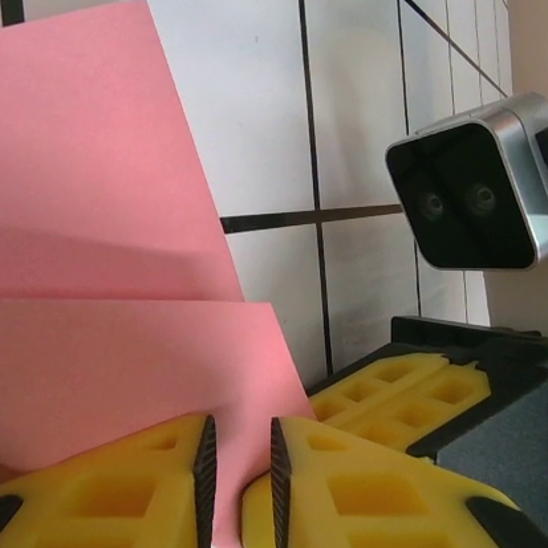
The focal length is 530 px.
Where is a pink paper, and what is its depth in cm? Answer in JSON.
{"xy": [16, 159], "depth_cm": 7.6}
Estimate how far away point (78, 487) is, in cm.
7.0
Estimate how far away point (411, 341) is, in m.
0.172
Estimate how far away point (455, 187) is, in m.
0.142
